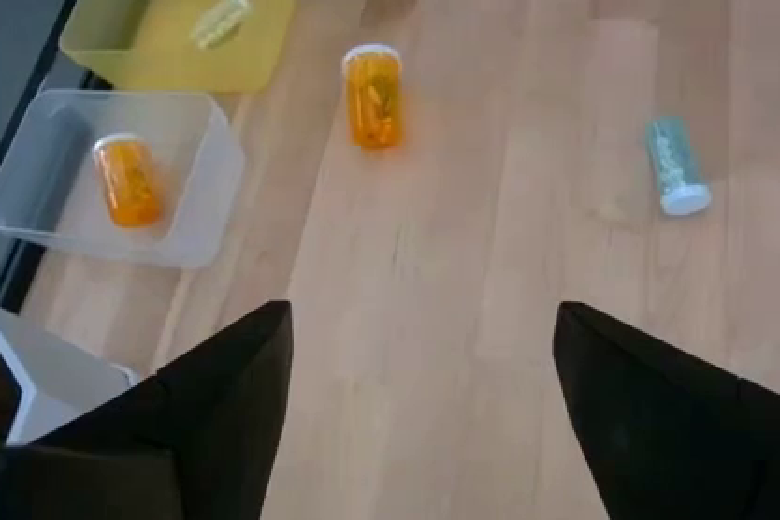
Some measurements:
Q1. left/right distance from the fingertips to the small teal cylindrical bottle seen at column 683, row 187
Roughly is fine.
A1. right 18 centimetres

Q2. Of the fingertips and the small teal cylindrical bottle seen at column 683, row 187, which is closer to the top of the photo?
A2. the small teal cylindrical bottle seen at column 683, row 187

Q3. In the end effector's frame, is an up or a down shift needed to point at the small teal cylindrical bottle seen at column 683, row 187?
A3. down

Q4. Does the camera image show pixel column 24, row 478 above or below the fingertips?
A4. below

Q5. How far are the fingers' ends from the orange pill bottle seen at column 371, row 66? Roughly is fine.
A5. ~38 centimetres

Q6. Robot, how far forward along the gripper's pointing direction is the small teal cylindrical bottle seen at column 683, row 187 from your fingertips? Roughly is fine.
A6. ~26 centimetres

